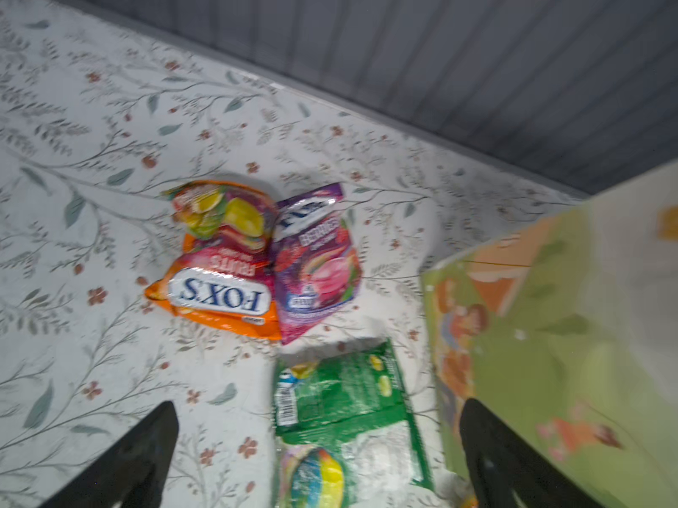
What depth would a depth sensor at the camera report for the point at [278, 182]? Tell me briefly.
14 inches, roughly.

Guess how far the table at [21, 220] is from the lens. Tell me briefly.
Somewhere near 10 inches.

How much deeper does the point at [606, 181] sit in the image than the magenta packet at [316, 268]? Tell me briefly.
Roughly 13 inches.

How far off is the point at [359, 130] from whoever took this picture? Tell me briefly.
18 inches, roughly.

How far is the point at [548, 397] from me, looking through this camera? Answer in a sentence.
It's about 8 inches away.

